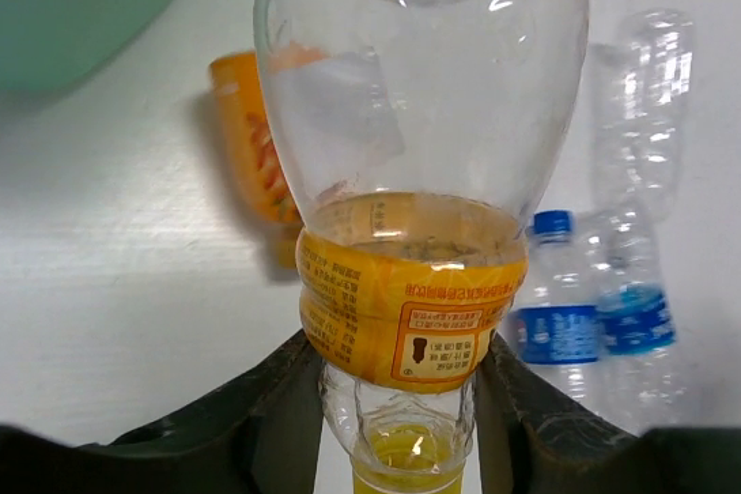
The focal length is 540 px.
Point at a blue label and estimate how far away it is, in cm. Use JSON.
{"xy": [556, 335], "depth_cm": 37.7}
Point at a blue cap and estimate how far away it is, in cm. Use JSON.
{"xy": [556, 221], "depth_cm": 39.8}
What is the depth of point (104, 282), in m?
0.283
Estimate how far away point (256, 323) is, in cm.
32.2
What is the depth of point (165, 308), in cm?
29.7
